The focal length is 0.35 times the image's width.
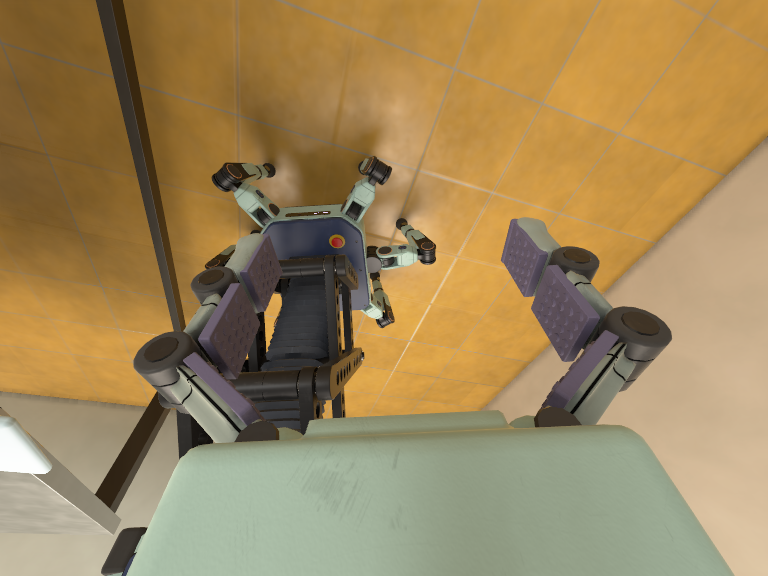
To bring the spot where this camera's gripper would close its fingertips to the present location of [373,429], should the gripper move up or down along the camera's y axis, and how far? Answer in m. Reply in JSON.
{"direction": "down", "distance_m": 0.046}

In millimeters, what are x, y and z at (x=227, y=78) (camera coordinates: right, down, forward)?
(-455, -609, 862)

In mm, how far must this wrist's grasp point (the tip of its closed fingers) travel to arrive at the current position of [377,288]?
1125

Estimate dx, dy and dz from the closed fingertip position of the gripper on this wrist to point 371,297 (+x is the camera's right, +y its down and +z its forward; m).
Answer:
(-0.050, 0.055, 0.977)

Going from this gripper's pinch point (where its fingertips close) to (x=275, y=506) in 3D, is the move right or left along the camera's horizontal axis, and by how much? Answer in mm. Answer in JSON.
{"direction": "left", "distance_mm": 18}

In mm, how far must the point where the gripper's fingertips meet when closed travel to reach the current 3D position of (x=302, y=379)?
364

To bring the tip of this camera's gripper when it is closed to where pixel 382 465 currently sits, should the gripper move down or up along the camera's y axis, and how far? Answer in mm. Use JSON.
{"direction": "down", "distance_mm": 47}

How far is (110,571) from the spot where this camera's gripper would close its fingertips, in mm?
533

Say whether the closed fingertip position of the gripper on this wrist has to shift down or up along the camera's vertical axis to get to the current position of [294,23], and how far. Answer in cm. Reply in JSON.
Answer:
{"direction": "up", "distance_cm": 68.3}

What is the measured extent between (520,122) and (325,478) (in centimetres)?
116.3

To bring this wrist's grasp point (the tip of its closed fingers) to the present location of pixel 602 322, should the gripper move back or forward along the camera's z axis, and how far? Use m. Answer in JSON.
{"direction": "back", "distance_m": 0.051}

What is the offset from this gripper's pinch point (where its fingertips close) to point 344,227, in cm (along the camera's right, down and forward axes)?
(-11.7, -15.6, 72.2)

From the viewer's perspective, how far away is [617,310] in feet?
0.28

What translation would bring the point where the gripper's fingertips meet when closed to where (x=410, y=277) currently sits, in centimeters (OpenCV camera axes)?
(11.9, -2.9, 123.0)

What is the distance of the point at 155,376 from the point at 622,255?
168.0 cm

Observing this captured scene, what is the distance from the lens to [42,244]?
1204 millimetres

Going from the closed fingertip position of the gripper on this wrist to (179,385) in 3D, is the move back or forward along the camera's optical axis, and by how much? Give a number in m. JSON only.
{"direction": "back", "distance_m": 0.057}

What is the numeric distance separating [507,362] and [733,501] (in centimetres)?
99.3

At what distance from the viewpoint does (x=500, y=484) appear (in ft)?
0.14

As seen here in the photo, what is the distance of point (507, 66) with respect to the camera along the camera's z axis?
2.825 ft
